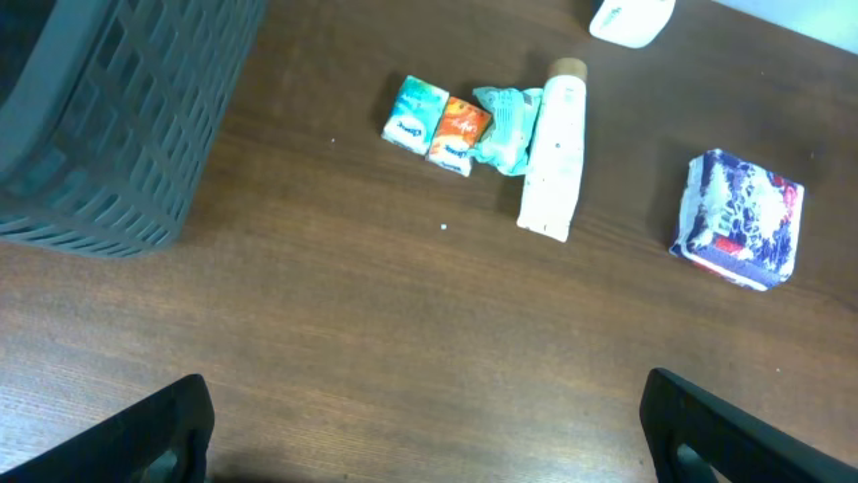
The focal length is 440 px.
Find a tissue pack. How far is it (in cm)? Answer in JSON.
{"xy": [740, 212], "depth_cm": 48.7}
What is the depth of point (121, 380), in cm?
37.9
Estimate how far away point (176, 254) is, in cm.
41.1
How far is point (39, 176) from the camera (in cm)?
19.4
